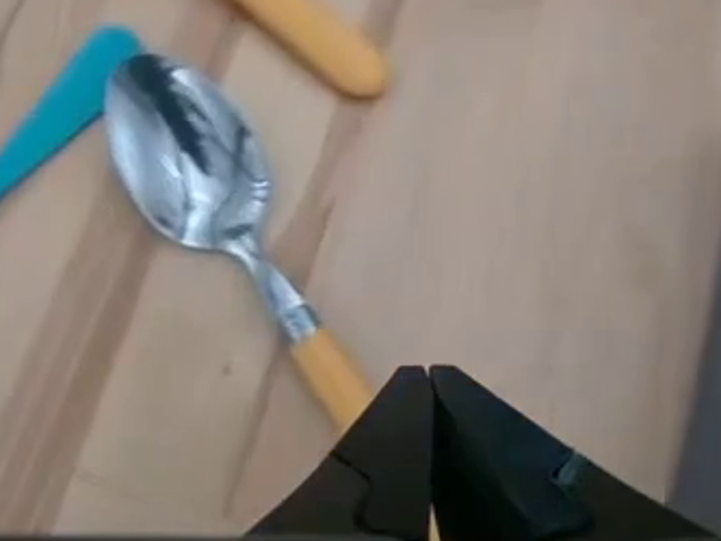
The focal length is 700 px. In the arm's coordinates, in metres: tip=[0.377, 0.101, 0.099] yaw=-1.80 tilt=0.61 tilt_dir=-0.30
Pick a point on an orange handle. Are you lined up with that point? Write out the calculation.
Orange handle: at (325, 42)
Spot straight below the gripper: (377, 419)
Error right in the image ≈ -0.017 m
Error up in the image ≈ 0.119 m
Image right, in the arm's axes = (cos(yaw), sin(yaw)) = (cos(-1.80), sin(-1.80)) = (-0.227, -0.974)
Image up, in the arm's axes = (-sin(yaw), cos(yaw)) = (0.974, -0.227)
Move = error right · image right + error up · image up = -0.017 · (-0.227, -0.974) + 0.119 · (0.974, -0.227) = (0.120, -0.010) m
Goal = tip + move = (0.377, 0.101) + (0.120, -0.010) = (0.497, 0.091) m
Distance to move = √(0.120² + (-0.010)²) = 0.120 m
Lined up (within 0.02 m)? 0.120 ≥ 0.02, so no
